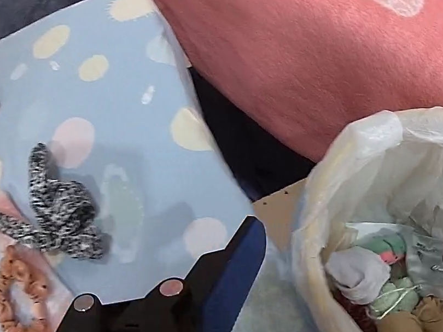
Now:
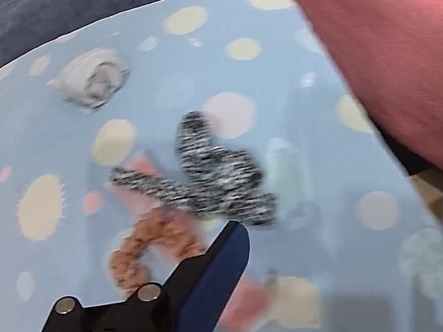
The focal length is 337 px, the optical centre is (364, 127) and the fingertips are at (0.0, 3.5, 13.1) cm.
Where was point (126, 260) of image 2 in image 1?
out of view
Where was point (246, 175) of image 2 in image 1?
[70, 210]
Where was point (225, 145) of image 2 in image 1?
[63, 177]
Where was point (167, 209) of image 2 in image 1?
[19, 246]
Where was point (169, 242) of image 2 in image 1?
[19, 279]
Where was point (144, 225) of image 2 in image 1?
[4, 263]
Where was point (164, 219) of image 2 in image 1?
[13, 257]
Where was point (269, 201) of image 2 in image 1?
[91, 236]
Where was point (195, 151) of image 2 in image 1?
[37, 185]
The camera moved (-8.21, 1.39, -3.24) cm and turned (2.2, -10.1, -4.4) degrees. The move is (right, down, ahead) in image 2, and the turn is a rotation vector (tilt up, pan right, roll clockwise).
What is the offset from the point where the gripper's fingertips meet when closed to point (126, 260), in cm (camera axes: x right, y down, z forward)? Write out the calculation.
In image 1: out of view, so can't triangulate
Depth ~ 16.5 cm
Right of the camera ~ -15.4 cm
Down from the camera ~ 8.6 cm
From the fingertips = (right, down, depth) - fingertips = (-15.4, 8.6, 16.5) - (0.0, 3.5, 13.1) = (-15.4, 5.1, 3.4) cm
Is that point where the fingertips would close? no
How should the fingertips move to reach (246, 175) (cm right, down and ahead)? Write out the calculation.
In image 1: (70, 210)
Lens distortion: too large to triangulate
Depth ~ 20.8 cm
Right of the camera ~ -7.7 cm
Down from the camera ~ 3.2 cm
From the fingertips = (right, down, depth) - fingertips = (-7.7, 3.2, 20.8) - (0.0, 3.5, 13.1) = (-7.7, -0.3, 7.7) cm
Is that point where the fingertips would close? no
